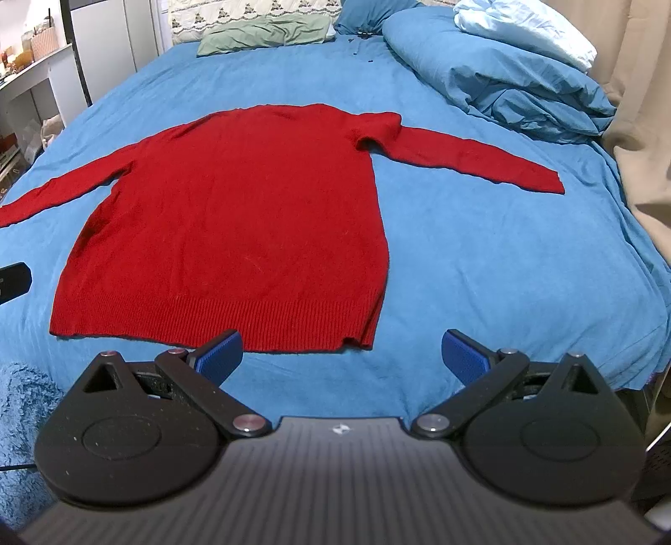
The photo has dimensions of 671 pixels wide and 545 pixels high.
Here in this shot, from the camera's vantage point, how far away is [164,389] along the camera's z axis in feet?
0.264

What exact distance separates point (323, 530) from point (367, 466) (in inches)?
0.63

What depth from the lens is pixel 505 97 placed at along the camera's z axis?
629mm

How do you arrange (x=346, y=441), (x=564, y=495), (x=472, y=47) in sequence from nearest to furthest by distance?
(x=564, y=495), (x=346, y=441), (x=472, y=47)

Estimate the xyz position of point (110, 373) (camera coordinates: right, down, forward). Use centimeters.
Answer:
(-7.0, 3.1, 7.3)

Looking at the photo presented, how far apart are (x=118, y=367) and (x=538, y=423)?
0.363 feet

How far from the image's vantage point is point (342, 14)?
1.252 metres

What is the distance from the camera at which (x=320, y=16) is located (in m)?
1.267

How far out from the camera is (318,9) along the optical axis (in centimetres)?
127.5

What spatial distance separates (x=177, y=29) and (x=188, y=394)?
6.441 feet

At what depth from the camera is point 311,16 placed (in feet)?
4.155

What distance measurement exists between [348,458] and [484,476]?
0.026 meters

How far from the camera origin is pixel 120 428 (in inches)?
1.90

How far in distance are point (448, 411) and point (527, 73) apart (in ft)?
2.849

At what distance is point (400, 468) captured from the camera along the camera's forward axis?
1.89 inches

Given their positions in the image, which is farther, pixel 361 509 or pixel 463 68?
pixel 463 68

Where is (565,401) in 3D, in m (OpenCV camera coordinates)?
(0.054, 0.032, 0.057)

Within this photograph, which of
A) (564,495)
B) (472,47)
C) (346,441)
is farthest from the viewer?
(472,47)

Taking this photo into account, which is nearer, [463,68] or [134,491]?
[134,491]

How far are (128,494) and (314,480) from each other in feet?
0.110

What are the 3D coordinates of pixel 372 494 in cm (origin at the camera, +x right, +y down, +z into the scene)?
(0.5, 3.7, 4.2)

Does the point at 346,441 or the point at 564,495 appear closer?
the point at 564,495

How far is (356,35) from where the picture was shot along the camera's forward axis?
51.11 inches
